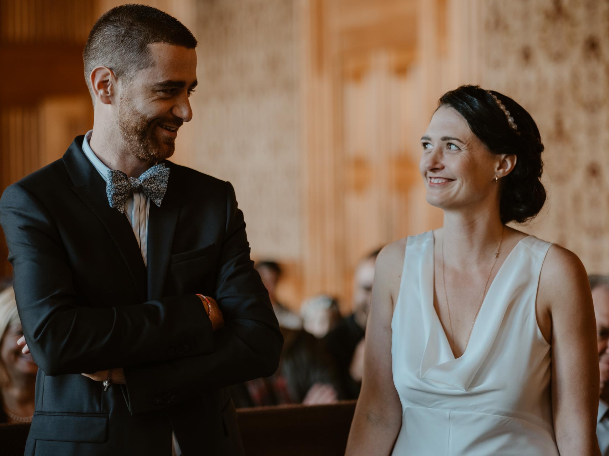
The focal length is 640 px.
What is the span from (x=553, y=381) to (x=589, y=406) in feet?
0.36

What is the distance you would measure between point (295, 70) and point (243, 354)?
6987 mm

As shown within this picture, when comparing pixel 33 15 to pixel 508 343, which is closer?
pixel 508 343

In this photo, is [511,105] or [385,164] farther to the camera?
[385,164]

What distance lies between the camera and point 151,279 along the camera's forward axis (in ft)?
5.10

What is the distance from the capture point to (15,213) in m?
1.51

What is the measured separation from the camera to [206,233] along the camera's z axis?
1.64 meters

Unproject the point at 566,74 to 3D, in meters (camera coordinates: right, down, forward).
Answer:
(2.20, -1.29, 5.32)

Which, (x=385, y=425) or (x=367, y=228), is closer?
(x=385, y=425)

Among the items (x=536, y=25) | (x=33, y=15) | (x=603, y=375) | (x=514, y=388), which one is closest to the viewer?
(x=514, y=388)

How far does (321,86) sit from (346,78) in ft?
1.08

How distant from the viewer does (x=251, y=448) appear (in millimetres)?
2270

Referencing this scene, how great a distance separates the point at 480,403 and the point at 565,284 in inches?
16.2

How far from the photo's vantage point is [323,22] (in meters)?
7.80

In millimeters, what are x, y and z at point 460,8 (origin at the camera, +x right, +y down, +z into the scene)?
(1490, -2110, 6093)

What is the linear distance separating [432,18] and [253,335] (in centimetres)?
583

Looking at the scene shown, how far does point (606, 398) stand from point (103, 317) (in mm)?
1897

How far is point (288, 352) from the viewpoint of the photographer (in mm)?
3999

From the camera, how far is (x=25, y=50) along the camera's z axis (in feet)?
29.6

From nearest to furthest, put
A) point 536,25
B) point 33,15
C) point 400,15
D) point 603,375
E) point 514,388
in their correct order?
point 514,388
point 603,375
point 536,25
point 400,15
point 33,15

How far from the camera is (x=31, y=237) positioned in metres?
1.49

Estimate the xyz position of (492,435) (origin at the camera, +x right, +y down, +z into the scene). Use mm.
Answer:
(522, 579, 1768)

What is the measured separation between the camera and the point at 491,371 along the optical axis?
177 cm
